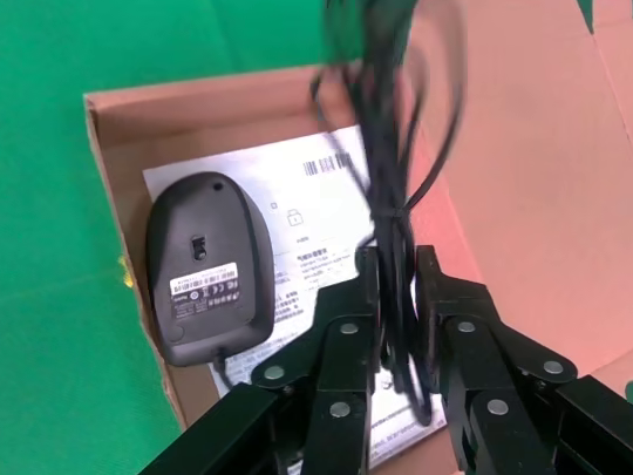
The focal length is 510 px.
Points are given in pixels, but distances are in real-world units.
The point at (2, 246) and the point at (4, 65) are 10 cm apart.
The distance between the camera and the point at (456, 336) comes out to 11 cm.
Seen from the camera, the point at (2, 246) lies at a depth of 27 cm.
Of the point at (150, 420) and the point at (152, 24), the more remote from the camera is the point at (152, 24).
The estimated depth of the point at (431, 72) from the camera is 32 cm.
The actual distance between the point at (152, 24) and the point at (136, 447) is close to 24 cm.
The estimated depth of the point at (4, 65) from the camera is 28 cm.
The point at (136, 447) is at a depth of 27 cm.
